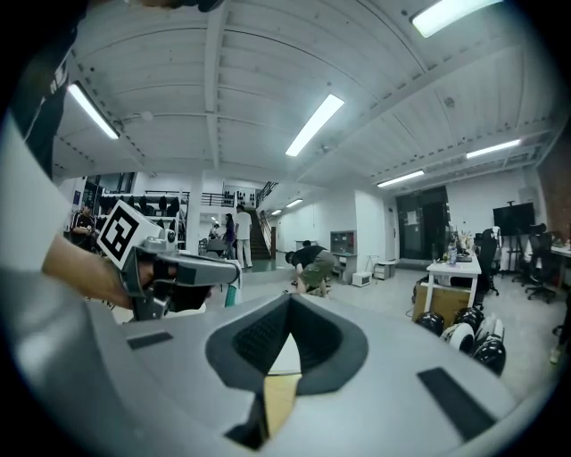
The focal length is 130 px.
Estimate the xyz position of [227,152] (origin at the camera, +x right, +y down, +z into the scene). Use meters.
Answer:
(-1.373, -1.659, 2.597)

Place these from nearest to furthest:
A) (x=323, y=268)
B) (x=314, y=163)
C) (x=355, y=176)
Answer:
1. (x=323, y=268)
2. (x=314, y=163)
3. (x=355, y=176)

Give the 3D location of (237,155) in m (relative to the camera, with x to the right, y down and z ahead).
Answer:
(-1.205, -1.646, 2.774)

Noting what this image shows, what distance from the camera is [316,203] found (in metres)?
4.872

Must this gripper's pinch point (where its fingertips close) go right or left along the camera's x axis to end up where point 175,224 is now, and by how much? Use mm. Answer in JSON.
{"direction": "left", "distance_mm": 2099}

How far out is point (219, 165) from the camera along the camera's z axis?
9.617 feet

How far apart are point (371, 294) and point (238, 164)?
424.6cm

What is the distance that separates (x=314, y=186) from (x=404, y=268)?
4267mm

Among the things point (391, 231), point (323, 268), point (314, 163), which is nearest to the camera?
point (323, 268)

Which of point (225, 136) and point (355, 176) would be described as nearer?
point (225, 136)

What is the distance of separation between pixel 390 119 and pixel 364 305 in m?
3.117

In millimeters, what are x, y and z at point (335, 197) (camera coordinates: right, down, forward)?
(1407, -926, 4055)

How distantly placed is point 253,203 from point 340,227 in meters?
3.490

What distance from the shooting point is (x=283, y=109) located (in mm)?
1610

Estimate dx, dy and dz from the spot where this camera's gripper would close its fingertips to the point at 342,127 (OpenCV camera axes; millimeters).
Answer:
(892, -1758, 1795)

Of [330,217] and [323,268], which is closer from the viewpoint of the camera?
[323,268]

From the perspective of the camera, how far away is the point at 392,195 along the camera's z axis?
4385 mm

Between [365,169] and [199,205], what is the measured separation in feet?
14.144

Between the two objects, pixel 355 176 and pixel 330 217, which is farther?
pixel 330 217

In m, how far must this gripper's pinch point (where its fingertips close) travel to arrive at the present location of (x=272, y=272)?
3.579

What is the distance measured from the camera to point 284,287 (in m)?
2.895

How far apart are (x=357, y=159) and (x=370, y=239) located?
7.191ft

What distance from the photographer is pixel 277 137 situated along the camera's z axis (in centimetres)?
223.7

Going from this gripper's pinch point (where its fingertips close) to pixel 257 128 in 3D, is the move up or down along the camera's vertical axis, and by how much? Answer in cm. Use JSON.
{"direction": "up", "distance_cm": 176.3}

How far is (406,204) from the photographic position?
4.130 m

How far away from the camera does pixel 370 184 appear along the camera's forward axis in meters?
3.785

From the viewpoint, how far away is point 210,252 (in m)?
2.831
